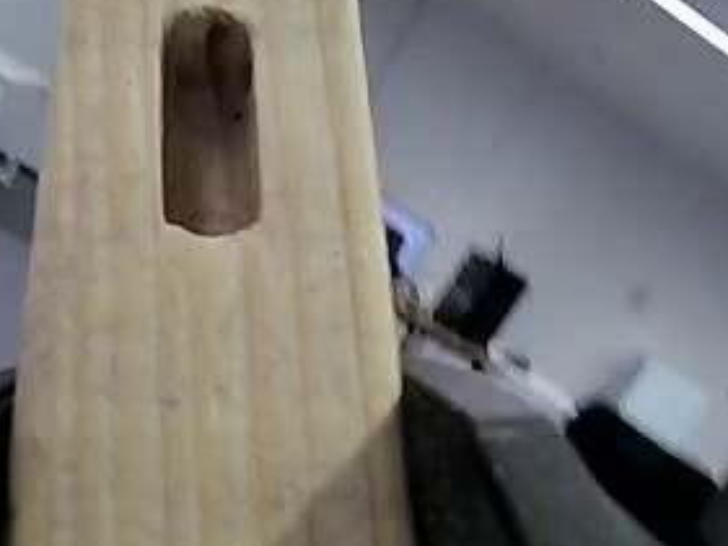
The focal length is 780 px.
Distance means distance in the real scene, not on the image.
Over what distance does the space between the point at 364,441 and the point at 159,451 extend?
0.80 inches

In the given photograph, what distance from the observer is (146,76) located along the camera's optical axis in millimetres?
88

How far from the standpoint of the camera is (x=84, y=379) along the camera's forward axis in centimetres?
7.5

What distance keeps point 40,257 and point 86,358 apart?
0.041 ft

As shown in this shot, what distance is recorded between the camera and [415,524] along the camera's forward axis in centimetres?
7.8

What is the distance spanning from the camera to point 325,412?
79 millimetres

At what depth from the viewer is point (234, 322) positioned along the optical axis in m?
0.079

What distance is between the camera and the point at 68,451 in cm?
7.2

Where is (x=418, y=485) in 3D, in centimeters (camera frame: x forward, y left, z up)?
(7.9, -0.5, -2.1)

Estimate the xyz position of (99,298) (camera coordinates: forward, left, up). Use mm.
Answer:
(78, 27, -3)

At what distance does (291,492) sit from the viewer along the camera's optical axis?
7.5 cm

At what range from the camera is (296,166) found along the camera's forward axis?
0.088 m

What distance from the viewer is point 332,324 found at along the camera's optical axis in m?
0.082

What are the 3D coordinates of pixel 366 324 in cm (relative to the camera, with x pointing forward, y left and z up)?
(8.4, 0.0, -0.6)
